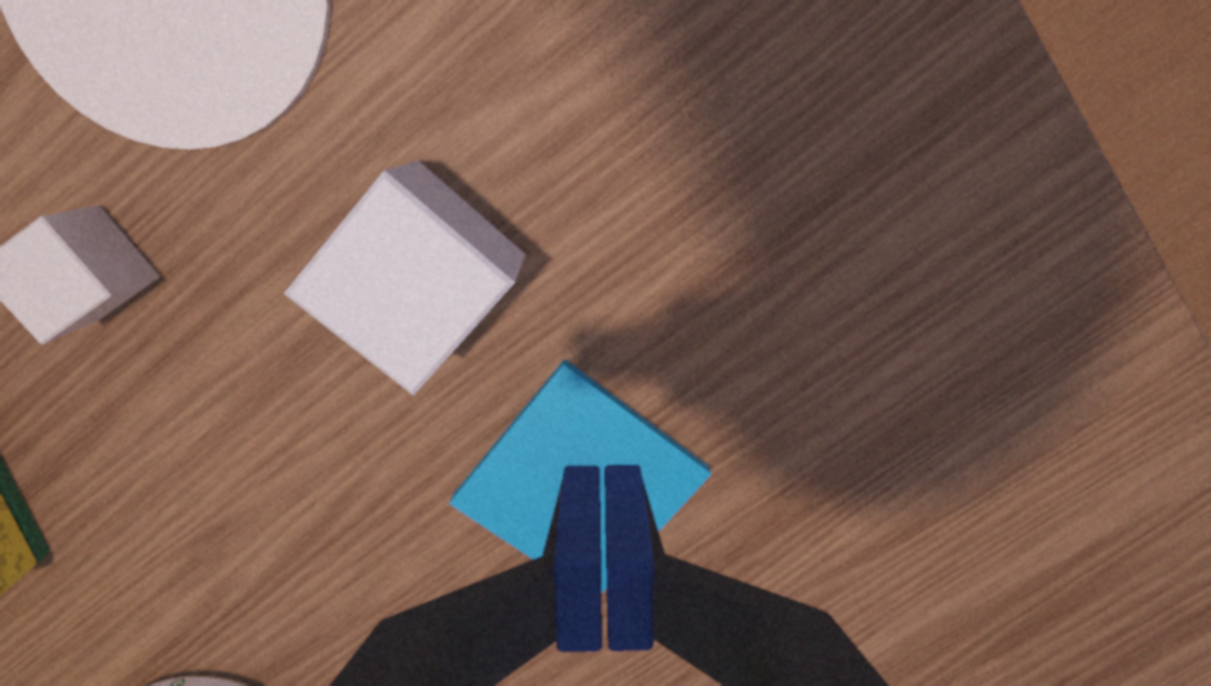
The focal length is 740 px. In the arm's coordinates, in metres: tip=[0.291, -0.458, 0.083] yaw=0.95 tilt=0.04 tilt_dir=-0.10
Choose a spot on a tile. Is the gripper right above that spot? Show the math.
Tile: at (560, 439)
Spot straight below the gripper: (592, 317)
Gap right in the image ≈ -0.012 m
Gap up in the image ≈ -0.042 m
Image right, in the arm's axes = (cos(yaw), sin(yaw)) = (cos(0.95), sin(0.95)) = (0.582, 0.813)
Image up, in the arm's axes = (-sin(yaw), cos(yaw)) = (-0.813, 0.582)
Move = gap right × image right + gap up × image up = -0.012 × (0.582, 0.813) + (-0.042) × (-0.813, 0.582) = (0.027, -0.034) m
New position = tip + move = (0.291, -0.458) + (0.027, -0.034) = (0.318, -0.492) m
Length of the move = √(0.027² + (-0.034)²) = 0.043 m
Lined up (within 0.02 m)? 0.043 ≥ 0.02, so no
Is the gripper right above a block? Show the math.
Block: at (69, 272)
Spot straight below the gripper: (592, 317)
Gap right in the image ≈ -0.151 m
Gap up in the image ≈ 0.025 m
Image right, in the arm's axes = (cos(yaw), sin(yaw)) = (cos(0.95), sin(0.95)) = (0.582, 0.813)
Image up, in the arm's axes = (-sin(yaw), cos(yaw)) = (-0.813, 0.582)
Move = gap right × image right + gap up × image up = -0.151 × (0.582, 0.813) + 0.025 × (-0.813, 0.582) = (-0.108, -0.108) m
New position = tip + move = (0.291, -0.458) + (-0.108, -0.108) = (0.183, -0.566) m
Length of the move = √((-0.108)² + (-0.108)²) = 0.153 m
Lined up (within 0.02 m)? 0.153 ≥ 0.02, so no
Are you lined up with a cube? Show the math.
Cube: at (407, 275)
Spot straight below the gripper: (592, 317)
Gap right in the image ≈ -0.050 m
Gap up in the image ≈ 0.025 m
Image right, in the arm's axes = (cos(yaw), sin(yaw)) = (cos(0.95), sin(0.95)) = (0.582, 0.813)
Image up, in the arm's axes = (-sin(yaw), cos(yaw)) = (-0.813, 0.582)
Move = gap right × image right + gap up × image up = -0.050 × (0.582, 0.813) + 0.025 × (-0.813, 0.582) = (-0.049, -0.026) m
New position = tip + move = (0.291, -0.458) + (-0.049, -0.026) = (0.242, -0.484) m
Length of the move = √((-0.049)² + (-0.026)²) = 0.055 m
Lined up (within 0.02 m)? 0.055 ≥ 0.02, so no
